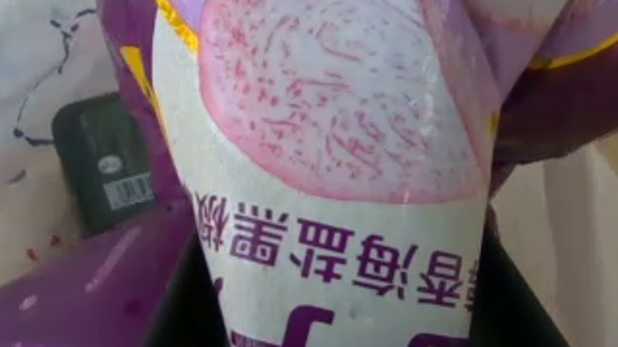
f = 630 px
Need depth of the spot at (8,66) from the camera. 7.5 inches
Quick one: depth of the spot at (53,85)? 7.9 inches
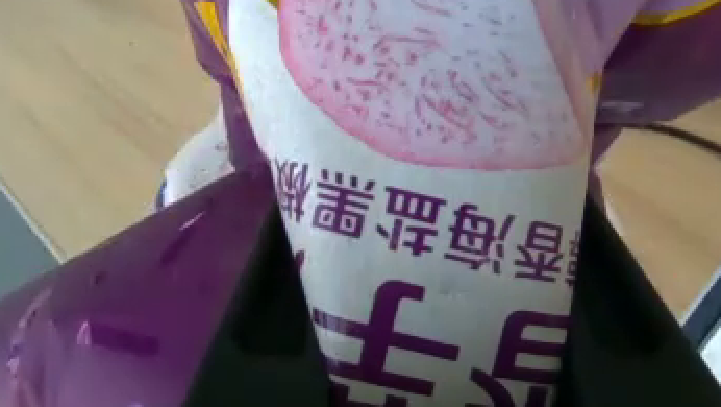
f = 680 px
Need depth of the spot at (59,151) from the camera. 23.5 inches
Quick one: depth of the spot at (163,151)? 22.2 inches
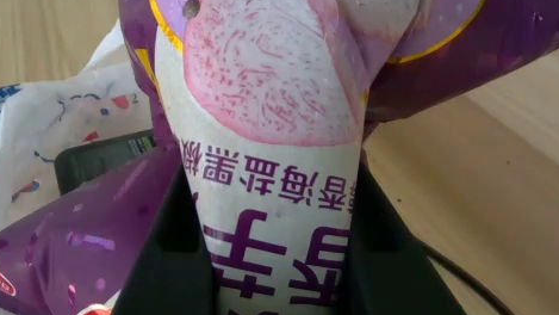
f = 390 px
Need depth of the dark packet at pixel (101,159) from the camera. 7.9 inches
Quick one: depth of the spot at (92,24)? 15.5 inches
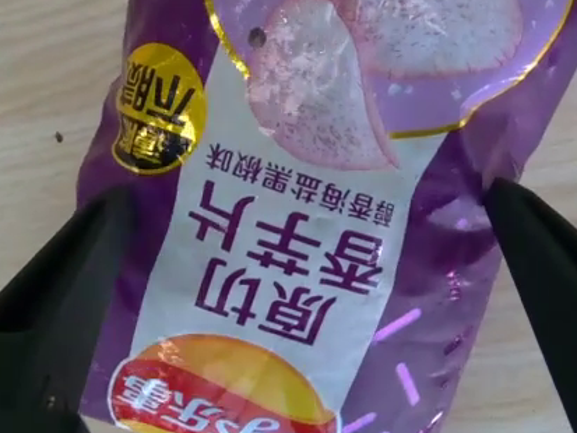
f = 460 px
Need depth of the bag at pixel (309,231) from the camera. 4.9 inches
Quick one: depth of the spot at (266,252)? 4.9 inches
